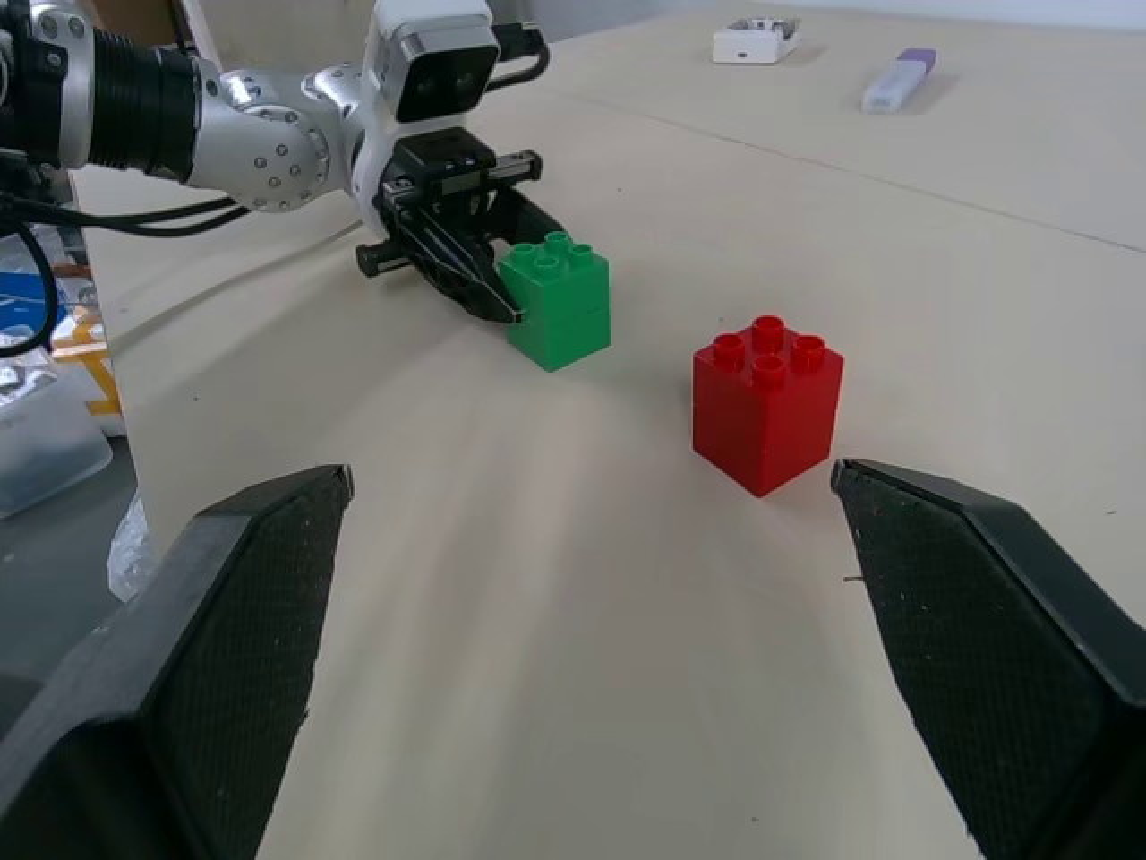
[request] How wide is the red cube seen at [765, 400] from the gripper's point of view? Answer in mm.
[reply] 43 millimetres
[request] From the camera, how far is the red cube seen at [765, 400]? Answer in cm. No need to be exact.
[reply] 19 centimetres
